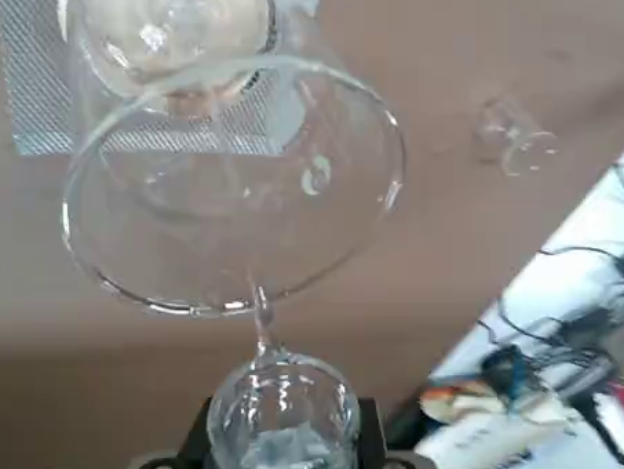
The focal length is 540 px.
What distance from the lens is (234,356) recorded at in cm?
68.1

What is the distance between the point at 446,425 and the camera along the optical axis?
0.962 meters

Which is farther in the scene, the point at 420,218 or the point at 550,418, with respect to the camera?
the point at 550,418

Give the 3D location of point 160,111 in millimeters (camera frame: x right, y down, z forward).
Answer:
(-69, -56, 244)

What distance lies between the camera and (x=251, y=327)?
0.644 meters

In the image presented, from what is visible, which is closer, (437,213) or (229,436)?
(229,436)

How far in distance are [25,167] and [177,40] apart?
23.6cm

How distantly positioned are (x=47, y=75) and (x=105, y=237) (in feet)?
0.243

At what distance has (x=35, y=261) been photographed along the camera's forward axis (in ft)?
1.520

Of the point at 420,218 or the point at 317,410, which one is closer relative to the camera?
the point at 317,410

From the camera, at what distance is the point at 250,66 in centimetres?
24.0

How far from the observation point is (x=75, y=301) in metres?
0.515

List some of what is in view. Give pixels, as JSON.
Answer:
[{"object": "mesh stand", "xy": [33, 54]}, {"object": "flask", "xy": [232, 191]}]

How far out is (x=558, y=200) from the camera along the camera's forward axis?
654mm

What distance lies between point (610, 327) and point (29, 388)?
1011mm

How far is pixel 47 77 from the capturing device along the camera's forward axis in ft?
0.716

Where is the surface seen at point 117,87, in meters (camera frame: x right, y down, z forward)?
(-0.082, -0.062, 0.227)

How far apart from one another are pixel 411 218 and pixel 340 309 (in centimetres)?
16.3
